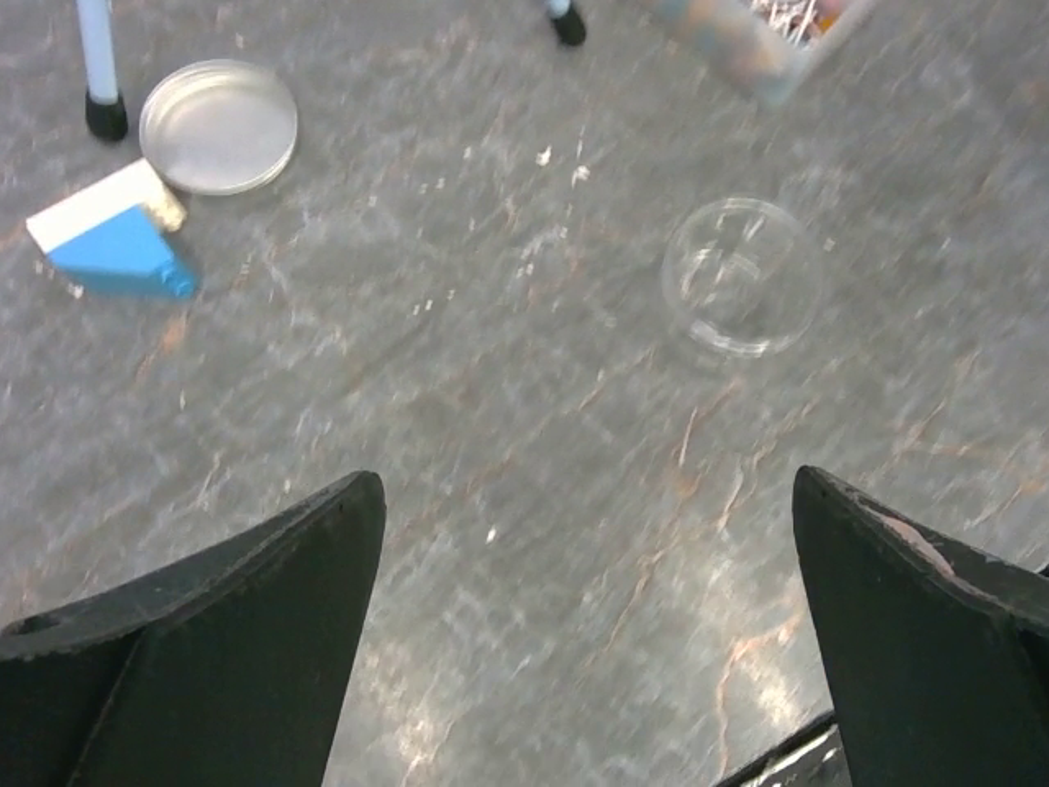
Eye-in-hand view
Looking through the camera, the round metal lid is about 40.5 cm away.
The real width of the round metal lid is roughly 8.3 cm.
